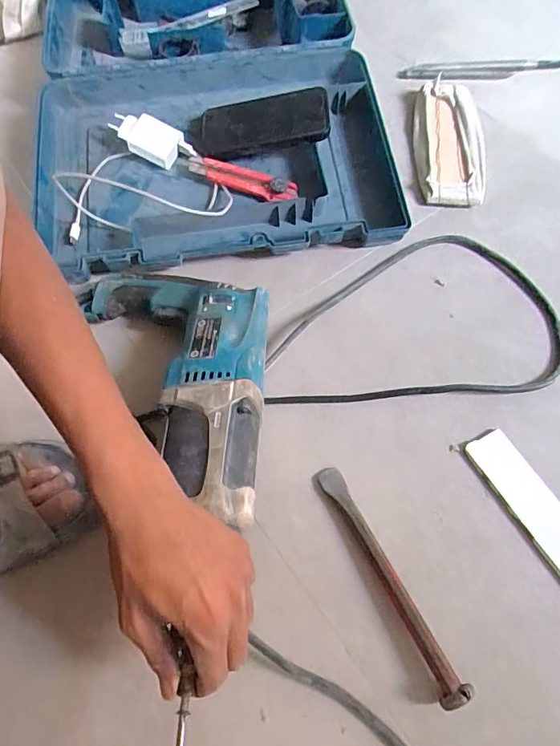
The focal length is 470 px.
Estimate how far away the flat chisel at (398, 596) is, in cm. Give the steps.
Opposite edges: (317, 472), (462, 707)
Actual span ≈ 23.4 cm
Apparent span = √((462 − 317)² + (707 − 472)²) = 276 px
Distance from the camera = focal length × actual span / apparent span = 470 × 23.4 / 276 = 39.8 cm
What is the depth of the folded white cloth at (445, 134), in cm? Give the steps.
Opposite edges: (438, 77), (443, 206)
Actual span ≈ 17.8 cm
Apparent span = √((443 − 438)² + (206 − 77)²) = 129 px
Distance from the camera = focal length × actual span / apparent span = 470 × 17.8 / 129 = 64.9 cm
